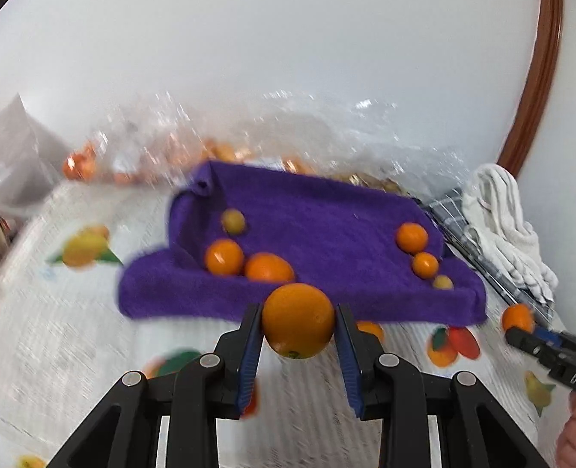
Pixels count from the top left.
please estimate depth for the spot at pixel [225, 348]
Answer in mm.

82 millimetres

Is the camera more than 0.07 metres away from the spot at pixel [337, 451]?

yes

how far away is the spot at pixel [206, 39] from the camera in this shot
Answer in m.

0.327 metres

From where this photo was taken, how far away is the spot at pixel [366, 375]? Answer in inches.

2.7 inches

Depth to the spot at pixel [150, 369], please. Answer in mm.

146 millimetres

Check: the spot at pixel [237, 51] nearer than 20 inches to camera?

yes

